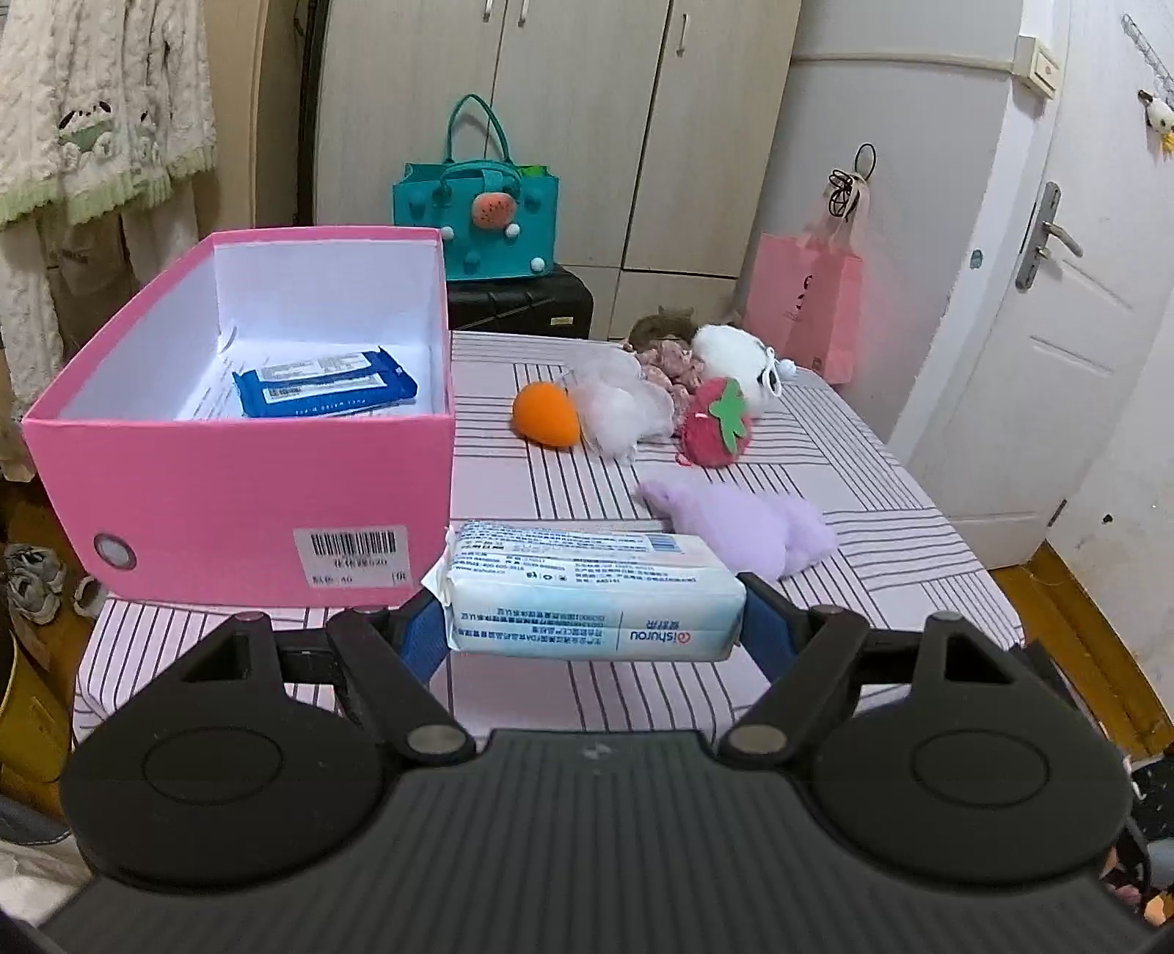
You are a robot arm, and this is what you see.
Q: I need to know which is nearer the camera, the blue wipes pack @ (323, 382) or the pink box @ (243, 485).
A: The pink box.
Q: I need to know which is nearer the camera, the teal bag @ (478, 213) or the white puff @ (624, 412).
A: The white puff.
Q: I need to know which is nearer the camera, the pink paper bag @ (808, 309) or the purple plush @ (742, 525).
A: The purple plush.
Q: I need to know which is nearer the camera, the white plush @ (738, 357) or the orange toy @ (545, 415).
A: The orange toy.
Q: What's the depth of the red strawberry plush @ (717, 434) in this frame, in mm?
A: 380 millimeters.
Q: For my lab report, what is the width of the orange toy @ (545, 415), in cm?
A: 5 centimeters.
